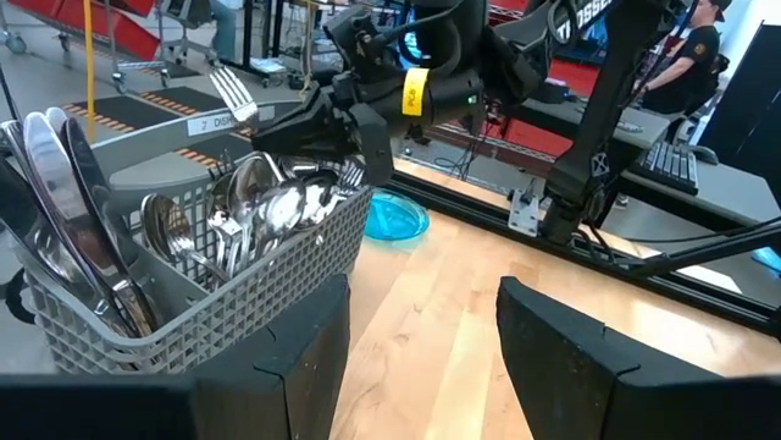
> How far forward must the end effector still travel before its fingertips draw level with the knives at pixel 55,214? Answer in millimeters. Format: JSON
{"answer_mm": 102}
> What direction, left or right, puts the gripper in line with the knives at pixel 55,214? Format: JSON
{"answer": "left"}
